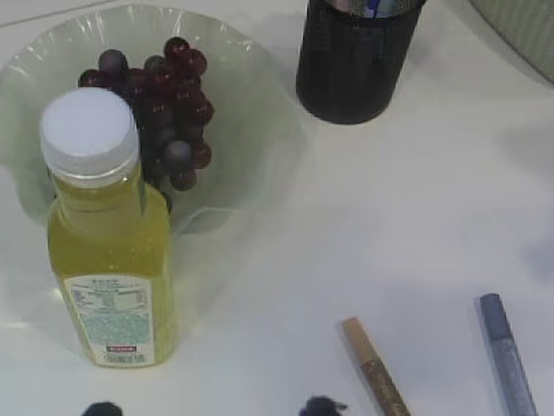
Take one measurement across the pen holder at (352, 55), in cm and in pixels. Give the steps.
Real span ≈ 7.6 cm
Edge pixels: (303, 39), (406, 54)
Apparent span = √((406 − 303)² + (54 − 39)²) = 104 px
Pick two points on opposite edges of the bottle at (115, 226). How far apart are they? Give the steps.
Real span ≈ 5.9 cm
Edge pixels: (48, 231), (168, 223)
Apparent span = √((168 − 48)² + (231 − 223)²) = 120 px
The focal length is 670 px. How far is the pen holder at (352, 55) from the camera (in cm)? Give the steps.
Distance = focal length × real span / apparent span = 670 × 7.6 / 104 = 49.0 cm
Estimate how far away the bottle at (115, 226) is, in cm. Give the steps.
Distance = focal length × real span / apparent span = 670 × 5.9 / 120 = 32.9 cm
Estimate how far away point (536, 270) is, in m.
0.473
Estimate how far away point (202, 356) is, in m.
0.441
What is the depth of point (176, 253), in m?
0.481
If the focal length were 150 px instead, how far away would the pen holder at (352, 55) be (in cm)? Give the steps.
Distance = focal length × real span / apparent span = 150 × 7.6 / 104 = 11.0 cm
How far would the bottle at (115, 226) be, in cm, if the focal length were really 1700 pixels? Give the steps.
Distance = focal length × real span / apparent span = 1700 × 5.9 / 120 = 83.6 cm
